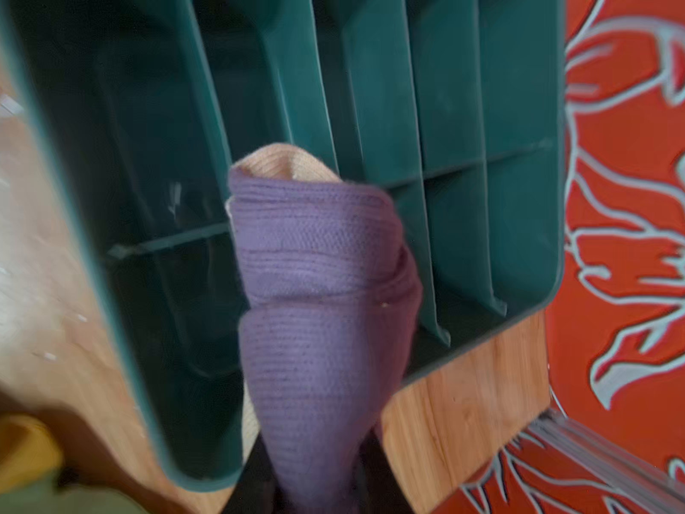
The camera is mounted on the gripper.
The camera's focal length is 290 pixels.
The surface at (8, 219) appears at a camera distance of 146 mm.
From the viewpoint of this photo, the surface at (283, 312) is 69 mm away.
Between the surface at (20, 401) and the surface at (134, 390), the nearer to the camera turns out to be the surface at (134, 390).
